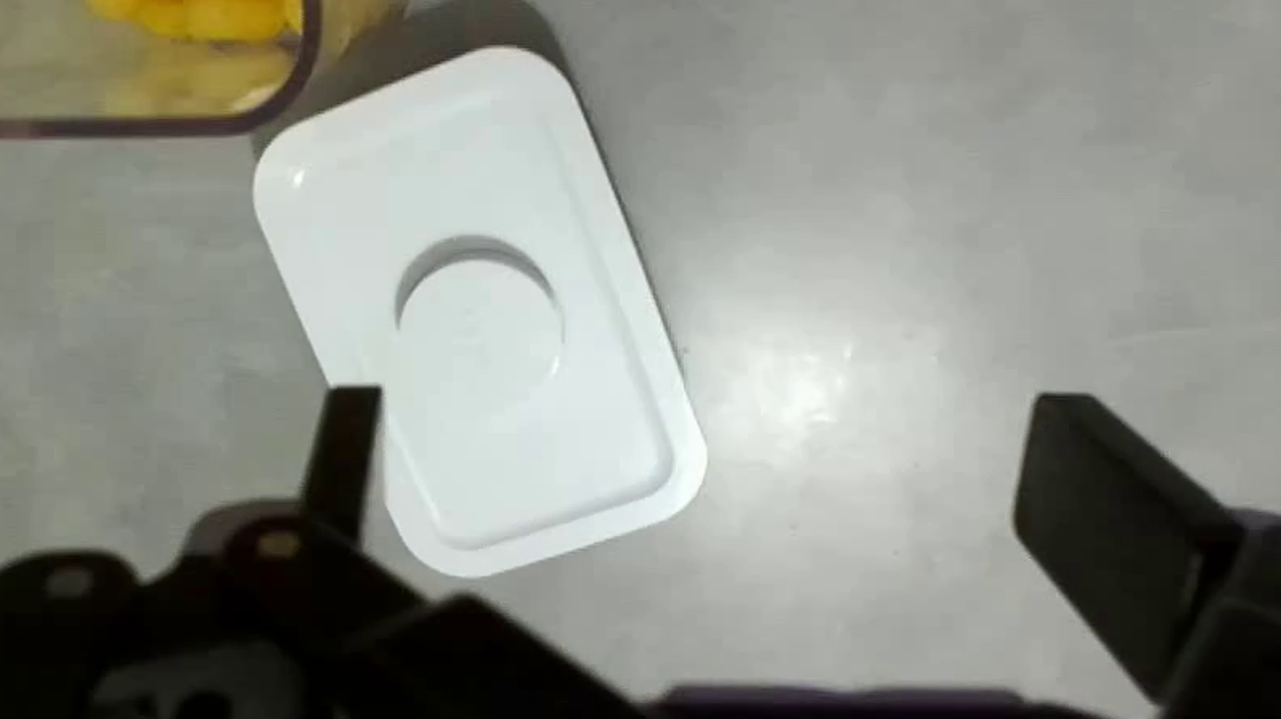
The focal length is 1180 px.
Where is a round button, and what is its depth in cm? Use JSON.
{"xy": [477, 331], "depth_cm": 38.4}
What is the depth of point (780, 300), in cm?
39.2
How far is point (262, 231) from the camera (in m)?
0.402
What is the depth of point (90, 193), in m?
0.404
